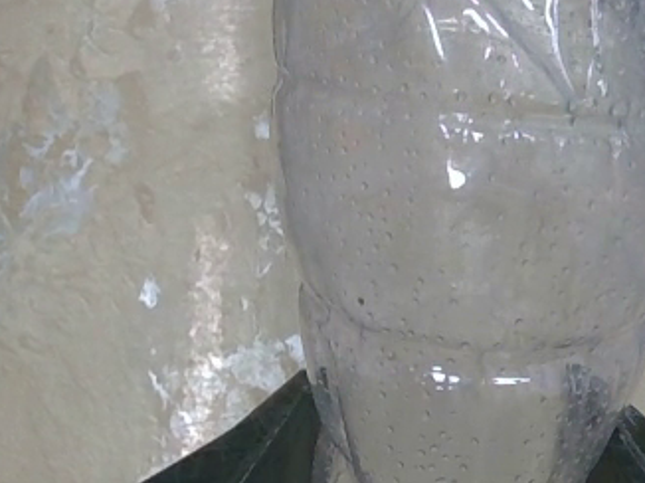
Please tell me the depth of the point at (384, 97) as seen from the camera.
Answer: Measured from the camera, the point at (384, 97) is 8cm away.
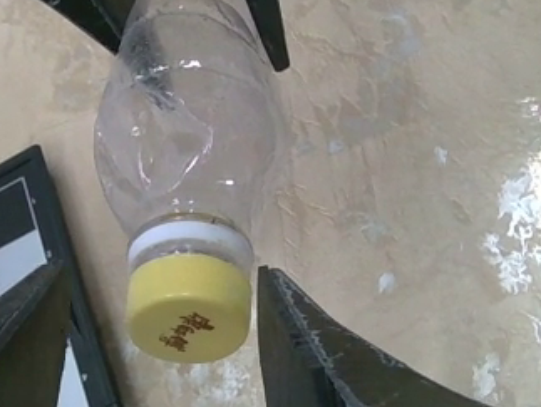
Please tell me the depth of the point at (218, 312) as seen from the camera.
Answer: Measured from the camera, the point at (218, 312) is 15cm away.
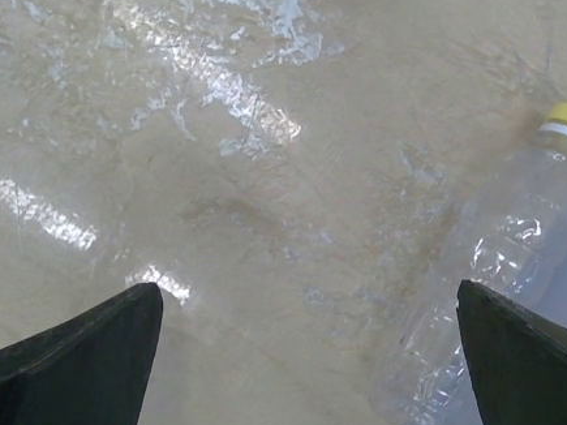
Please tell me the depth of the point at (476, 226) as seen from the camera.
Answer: Measured from the camera, the point at (476, 226) is 28cm away.
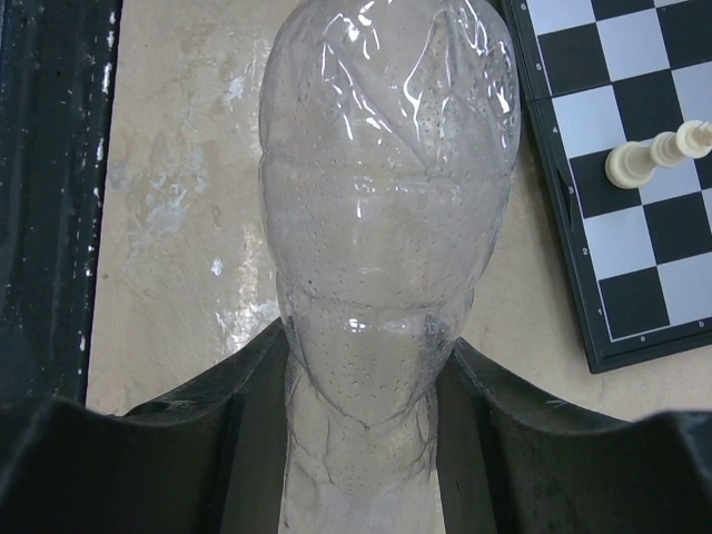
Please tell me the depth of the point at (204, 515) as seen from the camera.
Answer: Measured from the camera, the point at (204, 515) is 7cm away.
